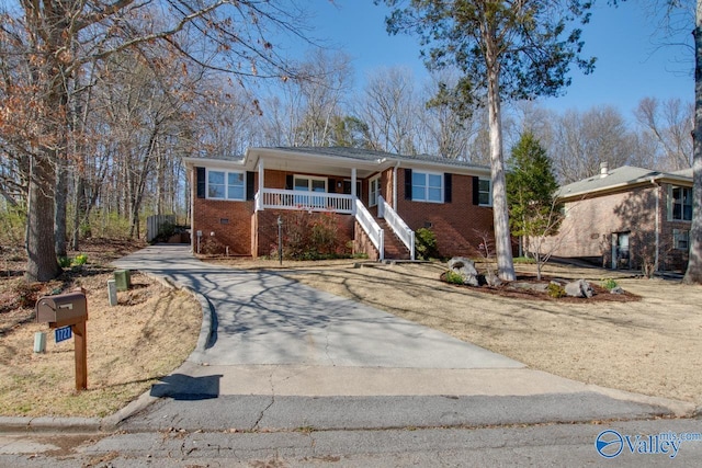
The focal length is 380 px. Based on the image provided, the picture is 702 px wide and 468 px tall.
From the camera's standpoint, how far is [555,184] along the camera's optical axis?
17.5 metres

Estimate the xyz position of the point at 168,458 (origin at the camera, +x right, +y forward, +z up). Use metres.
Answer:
(-1.32, 2.72, -1.62)

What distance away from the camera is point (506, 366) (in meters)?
4.80

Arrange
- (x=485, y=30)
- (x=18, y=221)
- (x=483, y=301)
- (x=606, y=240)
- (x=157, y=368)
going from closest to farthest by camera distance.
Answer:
(x=157, y=368) → (x=483, y=301) → (x=485, y=30) → (x=18, y=221) → (x=606, y=240)

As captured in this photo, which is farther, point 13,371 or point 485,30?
point 485,30

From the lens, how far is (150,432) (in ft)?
10.1

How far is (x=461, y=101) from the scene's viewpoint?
48.1 feet

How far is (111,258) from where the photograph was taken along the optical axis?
13.6 m

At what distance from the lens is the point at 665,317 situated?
790 cm

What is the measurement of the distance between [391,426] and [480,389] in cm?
134

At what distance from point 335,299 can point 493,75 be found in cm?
916

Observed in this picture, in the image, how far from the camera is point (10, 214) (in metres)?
14.2

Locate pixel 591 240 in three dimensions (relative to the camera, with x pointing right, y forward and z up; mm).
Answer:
(13223, 20734, -361)

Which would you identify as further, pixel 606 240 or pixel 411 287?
pixel 606 240

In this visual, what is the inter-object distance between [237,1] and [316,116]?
29.0m

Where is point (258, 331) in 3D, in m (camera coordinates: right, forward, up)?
(-1.45, 5.91, -1.53)

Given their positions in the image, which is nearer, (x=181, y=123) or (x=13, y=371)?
(x=13, y=371)

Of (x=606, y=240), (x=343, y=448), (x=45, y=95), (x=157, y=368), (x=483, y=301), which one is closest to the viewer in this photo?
(x=343, y=448)

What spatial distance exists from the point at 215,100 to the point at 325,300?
4.73 metres

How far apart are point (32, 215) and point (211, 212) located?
8.17 metres

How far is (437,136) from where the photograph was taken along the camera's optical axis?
3538cm

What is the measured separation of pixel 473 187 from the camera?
59.4 feet

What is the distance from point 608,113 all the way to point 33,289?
47.6m
